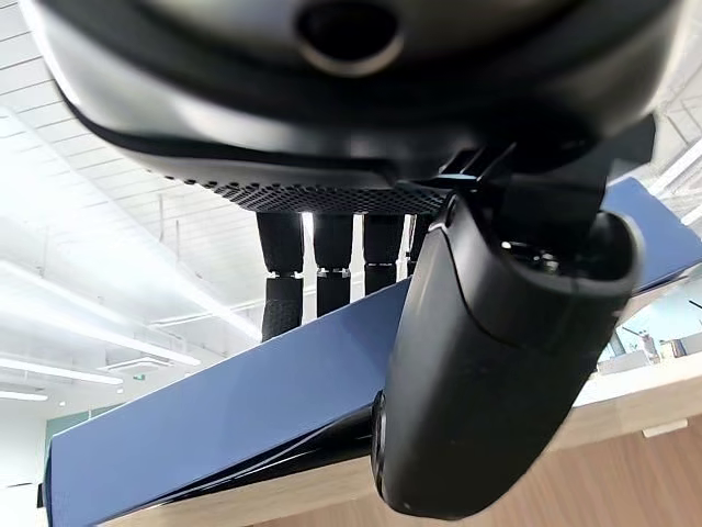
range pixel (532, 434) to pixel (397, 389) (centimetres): 2.8
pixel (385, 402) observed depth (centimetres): 8.1
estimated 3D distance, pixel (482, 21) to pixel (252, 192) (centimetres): 5.8
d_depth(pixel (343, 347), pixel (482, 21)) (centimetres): 6.3
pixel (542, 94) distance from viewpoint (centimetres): 4.9
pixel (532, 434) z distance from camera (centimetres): 6.4
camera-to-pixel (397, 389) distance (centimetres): 7.5
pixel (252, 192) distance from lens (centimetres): 8.1
